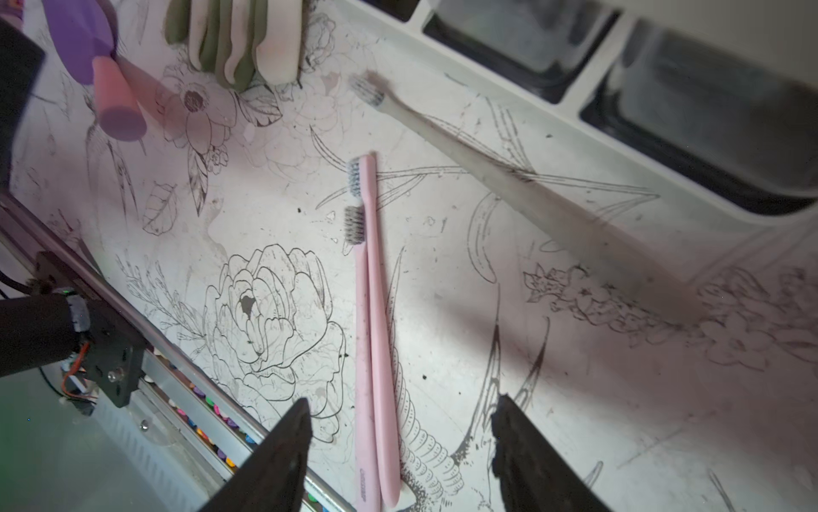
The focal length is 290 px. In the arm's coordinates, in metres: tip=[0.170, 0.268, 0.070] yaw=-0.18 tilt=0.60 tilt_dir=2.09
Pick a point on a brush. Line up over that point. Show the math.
Brush: pixel (600, 246)
Spot straight below the gripper: (451, 352)
Offset right in the image ≈ 0.065 m
Offset up in the image ≈ 0.052 m
Image right, in the arm's axes = (cos(yaw), sin(yaw)) = (cos(-0.18), sin(-0.18)) = (0.984, -0.179)
Image up, in the arm's axes = (-sin(yaw), cos(yaw)) = (0.179, 0.984)
Move = offset right × image right + offset up × image up = 0.065 × (0.984, -0.179) + 0.052 × (0.179, 0.984) = (0.073, 0.040) m
Goal = tip + move = (0.170, 0.268) + (0.073, 0.040) = (0.243, 0.308) m
Length of the move = √(0.073² + 0.040²) = 0.083 m
Already lined up (within 0.02 m)? 0.083 ≥ 0.02, so no
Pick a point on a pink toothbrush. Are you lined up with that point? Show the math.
Pink toothbrush: pixel (362, 166)
Spot straight below the gripper: (451, 352)
Offset right in the image ≈ -0.047 m
Offset up in the image ≈ 0.093 m
Image right, in the arm's axes = (cos(yaw), sin(yaw)) = (cos(-0.18), sin(-0.18)) = (0.984, -0.179)
Image up, in the arm's axes = (-sin(yaw), cos(yaw)) = (0.179, 0.984)
Move = offset right × image right + offset up × image up = -0.047 × (0.984, -0.179) + 0.093 × (0.179, 0.984) = (-0.030, 0.100) m
Goal = tip + move = (0.170, 0.268) + (-0.030, 0.100) = (0.140, 0.368) m
Length of the move = √((-0.030)² + 0.100²) = 0.104 m
Lined up (within 0.02 m)? 0.104 ≥ 0.02, so no
